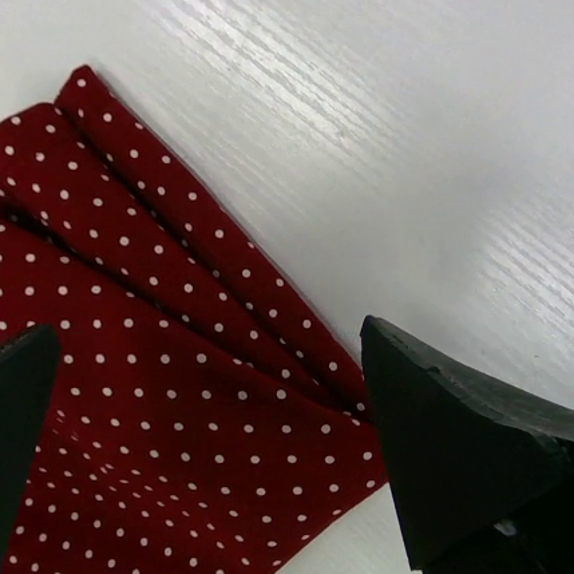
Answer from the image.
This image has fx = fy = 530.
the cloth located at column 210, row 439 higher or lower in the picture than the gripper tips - lower
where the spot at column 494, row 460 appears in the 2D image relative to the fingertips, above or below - below
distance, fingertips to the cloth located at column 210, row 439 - 0.065 metres
